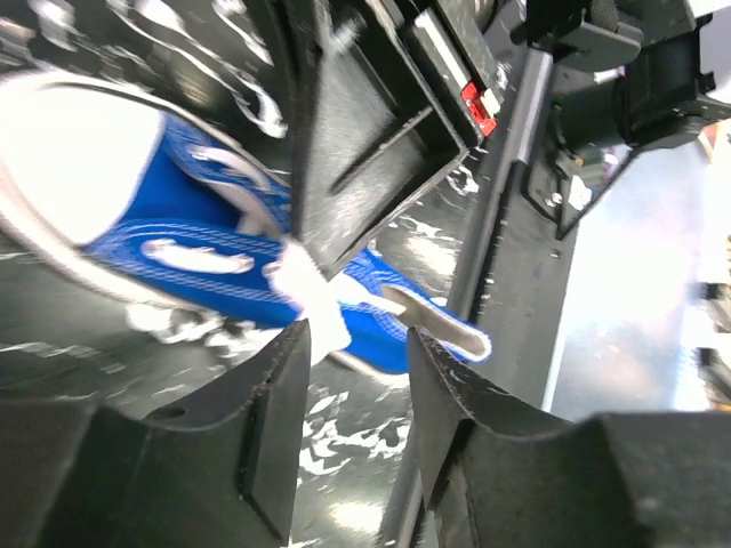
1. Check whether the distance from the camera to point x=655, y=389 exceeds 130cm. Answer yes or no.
no
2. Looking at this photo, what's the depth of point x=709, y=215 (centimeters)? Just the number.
74.3
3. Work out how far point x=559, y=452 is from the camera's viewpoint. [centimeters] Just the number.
4.0
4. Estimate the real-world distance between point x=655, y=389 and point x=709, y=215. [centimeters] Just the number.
35.8
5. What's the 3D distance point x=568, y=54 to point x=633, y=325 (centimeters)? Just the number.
43.1
